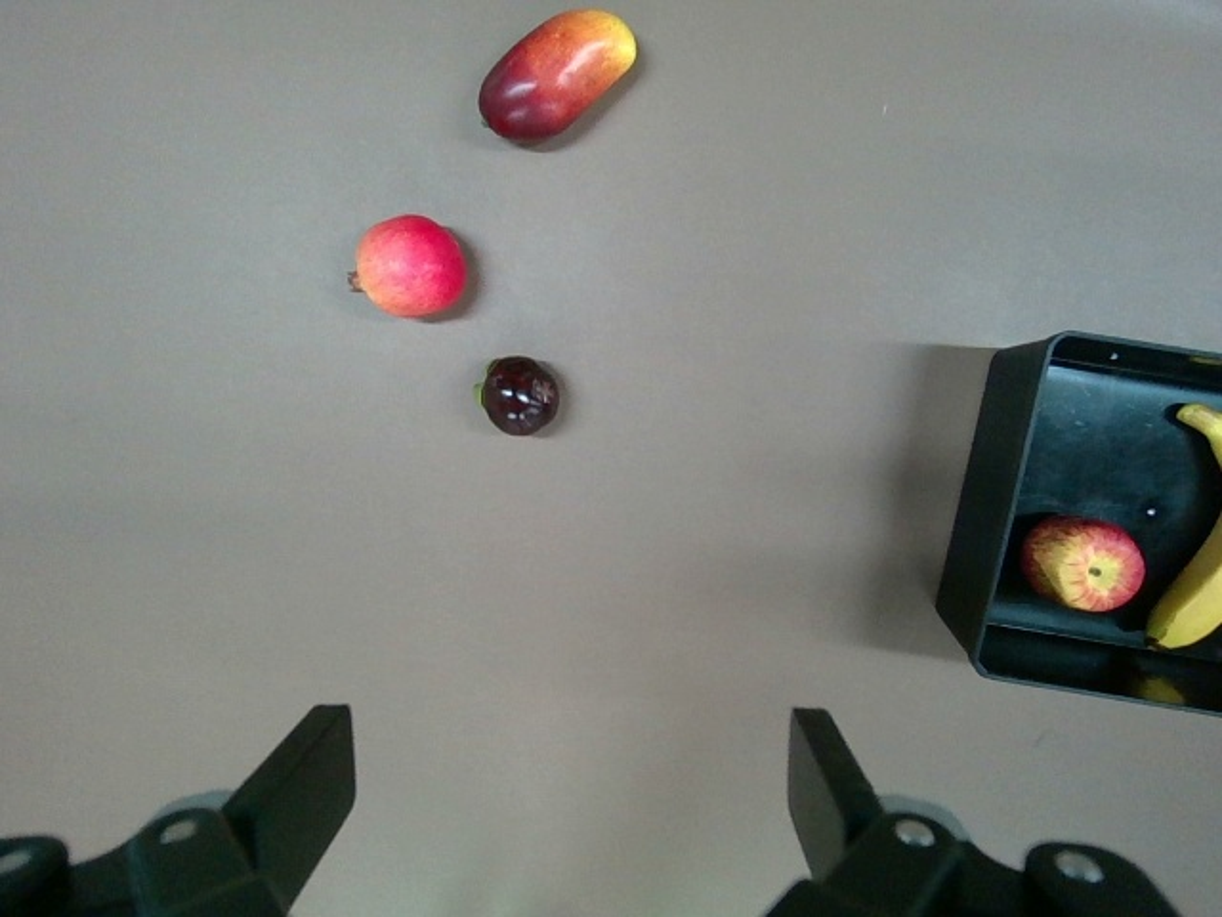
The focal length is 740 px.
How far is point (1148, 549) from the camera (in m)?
0.596
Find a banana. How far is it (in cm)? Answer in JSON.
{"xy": [1186, 616], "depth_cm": 56.4}
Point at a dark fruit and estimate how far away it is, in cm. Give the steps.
Position in the image: (520, 392)
Edges: (496, 359), (541, 427)
Span in pixels = sqrt((541 - 496)^2 + (427 - 359)^2) = 82 px
Actual span: about 6.3 cm
Distance = focal length * actual span / span in pixels = 740 * 6.3 / 82 = 56.9 cm
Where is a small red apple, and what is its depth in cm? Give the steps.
Position in the image: (1083, 564)
Edges: (1083, 518), (1083, 610)
Span in pixels = 610 - 518 = 92 px
Actual span: about 6.7 cm
Distance = focal length * actual span / span in pixels = 740 * 6.7 / 92 = 53.9 cm
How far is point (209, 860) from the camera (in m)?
0.097
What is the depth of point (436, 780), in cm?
66.1
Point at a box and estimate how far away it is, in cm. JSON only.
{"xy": [1079, 434], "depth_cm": 58.5}
